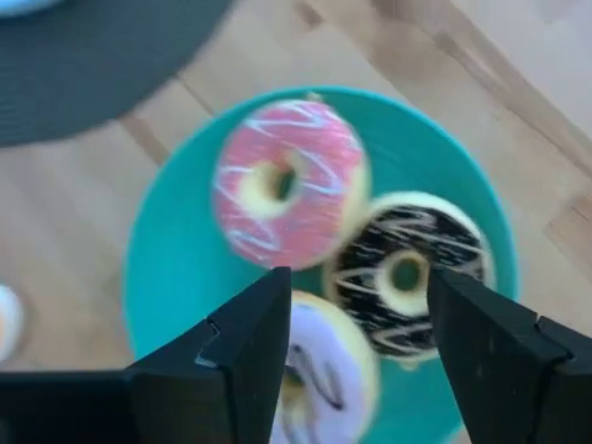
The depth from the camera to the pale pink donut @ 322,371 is 16.9 cm.
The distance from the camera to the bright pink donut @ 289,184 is 19.7 cm.
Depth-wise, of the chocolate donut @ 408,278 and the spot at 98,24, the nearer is the chocolate donut @ 408,278.
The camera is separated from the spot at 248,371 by 6.7 cm.
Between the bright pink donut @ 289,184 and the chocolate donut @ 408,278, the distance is 7.4 cm.
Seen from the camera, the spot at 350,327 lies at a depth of 17.5 cm.
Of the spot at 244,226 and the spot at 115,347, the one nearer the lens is the spot at 244,226.
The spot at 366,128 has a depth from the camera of 21.3 cm.
